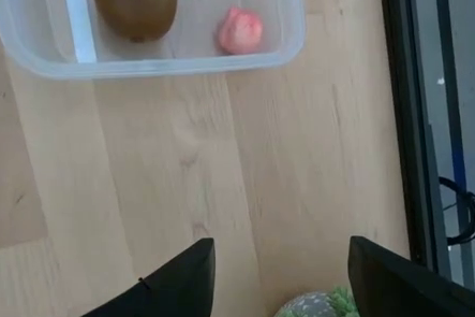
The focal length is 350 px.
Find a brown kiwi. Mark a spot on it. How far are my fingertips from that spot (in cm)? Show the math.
Where the fingertips would meet: pixel (281, 251), depth ≈ 10.9 cm
Brown kiwi: pixel (139, 16), depth ≈ 19.9 cm
Ahead = object depth - fingertip depth = 19.9 - 10.9 = 9.0 cm
Right of the fingertips ≈ -7.3 cm
Down from the fingertips ≈ -12.0 cm
Straight-line distance = √(ahead² + right² + down²) = √(9.0² + (-7.3)² + (-12.0)²) = 16.7 cm
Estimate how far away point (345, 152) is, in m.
0.302
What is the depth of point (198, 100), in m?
0.255
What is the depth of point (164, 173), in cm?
24.8
